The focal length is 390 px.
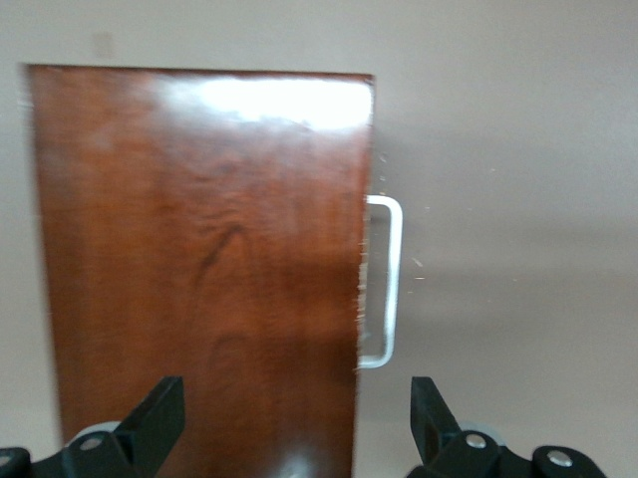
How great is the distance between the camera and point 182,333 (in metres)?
0.314

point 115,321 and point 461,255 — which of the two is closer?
point 115,321

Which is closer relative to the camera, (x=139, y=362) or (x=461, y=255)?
(x=139, y=362)

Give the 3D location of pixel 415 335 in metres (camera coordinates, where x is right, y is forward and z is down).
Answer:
(0.128, 0.531, 0.126)

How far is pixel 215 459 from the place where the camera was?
334mm

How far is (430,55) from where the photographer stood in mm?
471

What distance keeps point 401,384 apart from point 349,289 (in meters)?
0.305

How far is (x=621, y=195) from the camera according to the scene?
0.494m

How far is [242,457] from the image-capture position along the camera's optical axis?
13.10 inches

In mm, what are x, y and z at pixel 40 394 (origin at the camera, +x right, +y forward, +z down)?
(-414, 563, 223)

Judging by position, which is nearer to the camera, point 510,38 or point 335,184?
point 335,184

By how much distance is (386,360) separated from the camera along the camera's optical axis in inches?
21.12

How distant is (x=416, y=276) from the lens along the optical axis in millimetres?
517

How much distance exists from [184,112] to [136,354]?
0.199m

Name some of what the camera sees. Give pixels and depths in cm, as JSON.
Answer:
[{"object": "box", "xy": [200, 259], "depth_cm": 30.3}]

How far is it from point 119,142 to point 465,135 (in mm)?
391

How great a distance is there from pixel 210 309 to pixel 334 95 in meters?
0.191

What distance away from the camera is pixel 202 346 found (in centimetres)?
31.6
